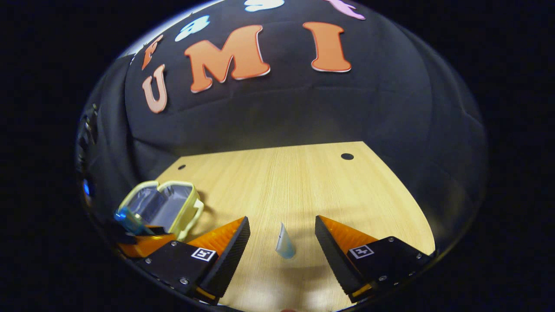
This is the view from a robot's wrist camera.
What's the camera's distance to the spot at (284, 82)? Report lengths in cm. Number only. 46.0
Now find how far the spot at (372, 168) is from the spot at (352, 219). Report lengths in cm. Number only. 24.6
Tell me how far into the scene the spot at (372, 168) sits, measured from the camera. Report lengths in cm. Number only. 40.7
